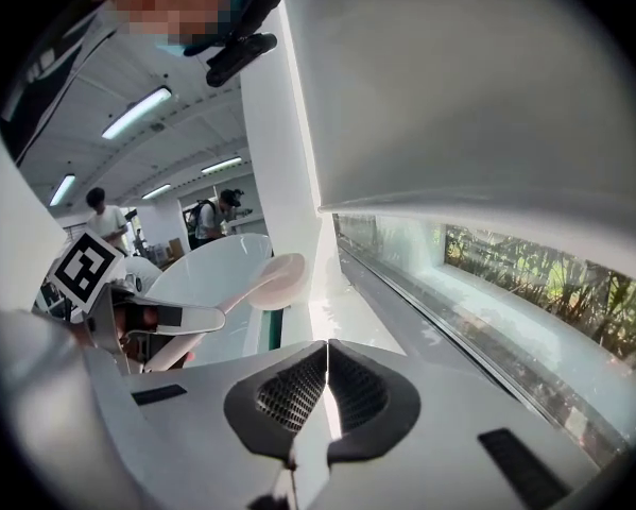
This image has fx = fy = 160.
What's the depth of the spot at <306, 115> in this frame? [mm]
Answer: ~387 mm.
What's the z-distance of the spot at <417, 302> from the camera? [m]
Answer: ~0.374 m.
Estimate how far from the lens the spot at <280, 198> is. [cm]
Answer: ~46.4 cm.
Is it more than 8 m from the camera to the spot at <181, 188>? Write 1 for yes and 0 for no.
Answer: 0
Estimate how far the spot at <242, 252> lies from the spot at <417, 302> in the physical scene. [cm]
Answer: ~96.8 cm.
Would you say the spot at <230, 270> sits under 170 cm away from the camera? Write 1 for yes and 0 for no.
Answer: 1
